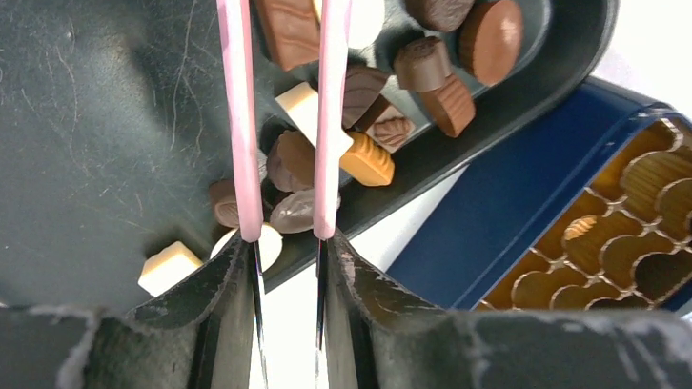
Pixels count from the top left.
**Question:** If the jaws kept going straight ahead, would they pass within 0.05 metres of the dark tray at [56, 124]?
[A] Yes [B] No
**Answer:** B

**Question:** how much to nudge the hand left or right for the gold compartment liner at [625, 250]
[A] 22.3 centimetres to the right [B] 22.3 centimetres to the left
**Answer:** A

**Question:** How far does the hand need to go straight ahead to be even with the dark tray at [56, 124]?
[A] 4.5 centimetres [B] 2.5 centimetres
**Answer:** A

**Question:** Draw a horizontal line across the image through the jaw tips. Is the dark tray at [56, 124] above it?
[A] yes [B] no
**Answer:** A

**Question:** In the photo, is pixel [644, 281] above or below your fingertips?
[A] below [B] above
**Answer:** A

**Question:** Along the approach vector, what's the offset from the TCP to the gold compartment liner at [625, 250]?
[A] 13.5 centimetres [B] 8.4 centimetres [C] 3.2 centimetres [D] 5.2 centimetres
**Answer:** D

